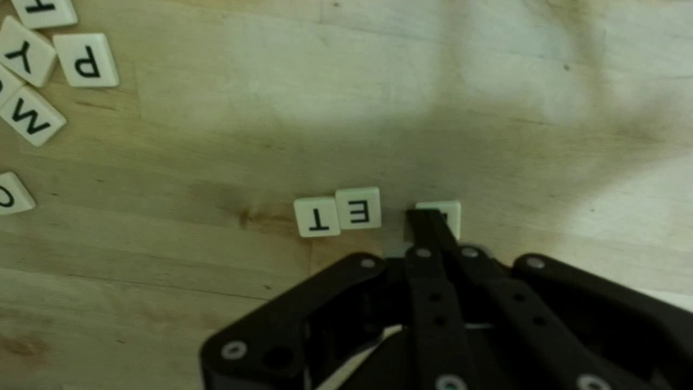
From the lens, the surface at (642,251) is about 7 inches away.
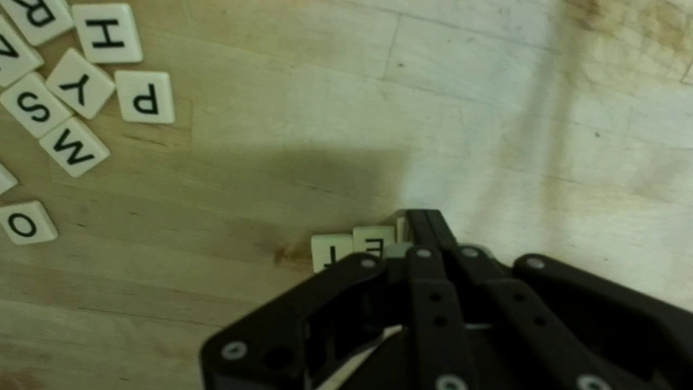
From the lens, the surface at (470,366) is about 3 inches away.
